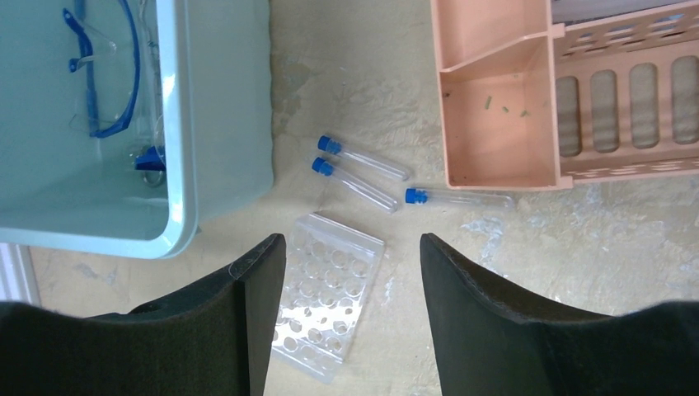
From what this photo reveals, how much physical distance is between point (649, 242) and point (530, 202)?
0.086m

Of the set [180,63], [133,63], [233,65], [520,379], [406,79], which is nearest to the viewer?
[520,379]

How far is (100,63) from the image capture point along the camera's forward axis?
306mm

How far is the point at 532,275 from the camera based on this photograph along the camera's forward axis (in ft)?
0.942

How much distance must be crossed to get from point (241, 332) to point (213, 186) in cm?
16.9

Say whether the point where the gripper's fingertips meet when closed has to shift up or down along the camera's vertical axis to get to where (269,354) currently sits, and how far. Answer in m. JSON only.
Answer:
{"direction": "down", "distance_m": 0.036}

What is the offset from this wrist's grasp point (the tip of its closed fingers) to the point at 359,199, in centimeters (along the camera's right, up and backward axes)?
(0.5, 1.9, -17.3)

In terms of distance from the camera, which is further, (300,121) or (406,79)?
(300,121)

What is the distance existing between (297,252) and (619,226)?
0.882 ft

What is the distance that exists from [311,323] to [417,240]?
137mm

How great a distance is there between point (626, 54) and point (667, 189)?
10.0cm

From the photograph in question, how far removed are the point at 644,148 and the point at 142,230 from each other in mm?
353

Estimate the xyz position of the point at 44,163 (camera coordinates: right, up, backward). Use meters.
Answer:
(-0.247, 0.032, -0.280)

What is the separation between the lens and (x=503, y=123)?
277mm

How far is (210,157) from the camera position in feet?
0.764

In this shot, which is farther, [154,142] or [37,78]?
[154,142]

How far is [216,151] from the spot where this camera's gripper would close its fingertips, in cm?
13.8

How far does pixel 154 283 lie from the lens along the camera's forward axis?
409 mm

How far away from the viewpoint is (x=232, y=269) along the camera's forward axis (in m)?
0.105

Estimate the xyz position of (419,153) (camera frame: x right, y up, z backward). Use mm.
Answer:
(53, 43, -301)

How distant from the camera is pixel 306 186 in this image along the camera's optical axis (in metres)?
0.336

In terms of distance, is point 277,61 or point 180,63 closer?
point 180,63

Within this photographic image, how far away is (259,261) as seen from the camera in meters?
0.108

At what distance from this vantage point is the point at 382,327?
0.332 metres

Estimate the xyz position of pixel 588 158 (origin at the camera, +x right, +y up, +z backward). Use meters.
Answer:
(0.170, 0.033, -0.260)

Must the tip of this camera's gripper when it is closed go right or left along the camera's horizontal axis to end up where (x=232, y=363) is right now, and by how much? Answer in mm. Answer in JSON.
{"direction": "left", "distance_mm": 28}

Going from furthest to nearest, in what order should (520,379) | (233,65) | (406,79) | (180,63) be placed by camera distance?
1. (406,79)
2. (233,65)
3. (180,63)
4. (520,379)
